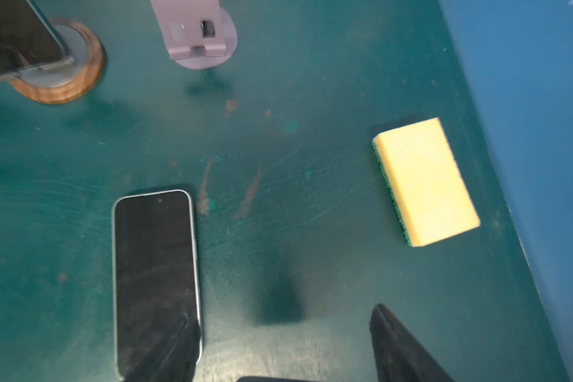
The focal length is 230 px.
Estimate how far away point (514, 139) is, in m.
0.27
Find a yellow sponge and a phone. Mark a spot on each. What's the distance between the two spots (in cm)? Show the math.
Yellow sponge: at (434, 206), depth ~ 23.1 cm
Phone: at (153, 238), depth ~ 21.7 cm
Difference in the image plane ~ 27.5 cm
Depth difference = 23.1 - 21.7 = 1.4 cm
Distance = sqrt(difference in the image plane**2 + depth difference**2) = sqrt(27.5**2 + 1.4**2) = 27.5 cm
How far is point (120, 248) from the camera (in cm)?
21.2
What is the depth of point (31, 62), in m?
0.20
